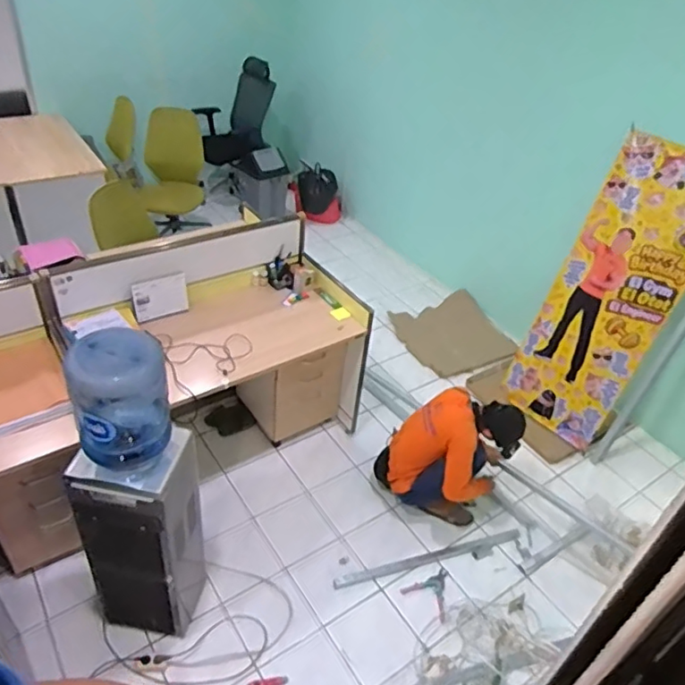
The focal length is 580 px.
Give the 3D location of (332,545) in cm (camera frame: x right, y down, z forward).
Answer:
(-4.8, 95.3, 271.7)

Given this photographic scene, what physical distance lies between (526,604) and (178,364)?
1.852 m

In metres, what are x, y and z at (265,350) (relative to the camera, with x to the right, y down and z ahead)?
(-0.347, 0.038, 2.588)

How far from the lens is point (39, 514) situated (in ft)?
7.470

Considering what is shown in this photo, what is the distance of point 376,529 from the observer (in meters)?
2.804

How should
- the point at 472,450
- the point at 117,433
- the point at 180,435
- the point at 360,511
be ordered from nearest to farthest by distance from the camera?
the point at 117,433, the point at 180,435, the point at 472,450, the point at 360,511

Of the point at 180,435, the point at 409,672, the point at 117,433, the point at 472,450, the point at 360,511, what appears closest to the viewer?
the point at 117,433

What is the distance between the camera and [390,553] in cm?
270.7

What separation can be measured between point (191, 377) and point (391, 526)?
121.6 cm

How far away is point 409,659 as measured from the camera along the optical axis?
2331 millimetres

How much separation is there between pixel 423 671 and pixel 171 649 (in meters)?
1.001

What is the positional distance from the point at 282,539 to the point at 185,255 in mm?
1402

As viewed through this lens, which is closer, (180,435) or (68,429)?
(180,435)

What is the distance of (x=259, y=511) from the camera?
284.7 cm

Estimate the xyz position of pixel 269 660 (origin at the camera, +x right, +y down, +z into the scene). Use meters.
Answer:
(-0.288, 1.258, 2.286)

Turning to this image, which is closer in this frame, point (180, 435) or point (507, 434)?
point (180, 435)

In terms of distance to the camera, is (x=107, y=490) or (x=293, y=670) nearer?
(x=107, y=490)

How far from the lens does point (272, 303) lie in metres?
2.929

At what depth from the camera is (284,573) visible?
2.595m

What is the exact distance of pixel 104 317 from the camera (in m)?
2.539

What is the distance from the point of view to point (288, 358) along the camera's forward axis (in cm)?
256.0

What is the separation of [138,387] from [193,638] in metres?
1.285

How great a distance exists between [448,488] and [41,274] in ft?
6.432
